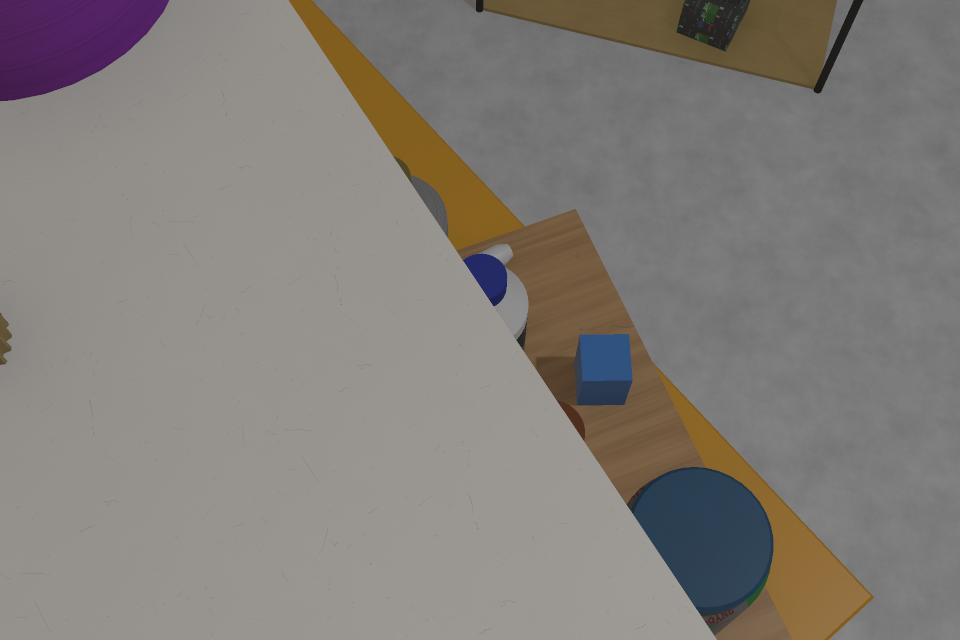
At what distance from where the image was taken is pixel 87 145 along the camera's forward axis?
0.346 metres

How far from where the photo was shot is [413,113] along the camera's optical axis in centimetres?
83.7

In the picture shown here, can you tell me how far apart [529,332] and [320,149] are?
42.7cm

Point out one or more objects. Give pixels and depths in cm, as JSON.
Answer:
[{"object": "jar", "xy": [708, 538], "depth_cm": 58.9}]

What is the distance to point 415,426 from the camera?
30.8 cm

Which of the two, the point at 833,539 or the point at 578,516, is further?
the point at 833,539

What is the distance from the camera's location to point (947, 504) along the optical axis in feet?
5.286

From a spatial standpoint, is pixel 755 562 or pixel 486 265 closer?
pixel 755 562

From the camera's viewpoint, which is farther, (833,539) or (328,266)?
(833,539)

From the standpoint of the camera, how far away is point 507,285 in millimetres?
664

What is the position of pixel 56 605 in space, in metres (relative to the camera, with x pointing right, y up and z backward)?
(-0.109, -0.073, -0.287)

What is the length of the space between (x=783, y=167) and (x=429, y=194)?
131.2cm

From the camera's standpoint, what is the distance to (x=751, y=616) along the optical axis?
2.235ft

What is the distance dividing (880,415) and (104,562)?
1543mm

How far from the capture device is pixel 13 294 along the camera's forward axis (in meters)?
0.325

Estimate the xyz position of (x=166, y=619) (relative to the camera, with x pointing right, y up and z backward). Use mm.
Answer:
(-80, -76, -286)

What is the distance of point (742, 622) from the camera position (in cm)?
68.0

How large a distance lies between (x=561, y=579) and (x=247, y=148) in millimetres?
162
